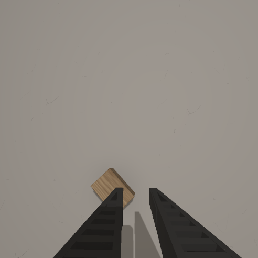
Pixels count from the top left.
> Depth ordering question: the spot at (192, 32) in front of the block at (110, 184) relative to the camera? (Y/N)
N
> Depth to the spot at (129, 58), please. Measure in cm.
roughly 29.6 centimetres
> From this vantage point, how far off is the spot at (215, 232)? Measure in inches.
roughly 8.9 inches
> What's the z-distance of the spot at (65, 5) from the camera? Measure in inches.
roughly 13.1 inches
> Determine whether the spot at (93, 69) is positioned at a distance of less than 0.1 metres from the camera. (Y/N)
N
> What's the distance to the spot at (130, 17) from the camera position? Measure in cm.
roughly 31.7 centimetres
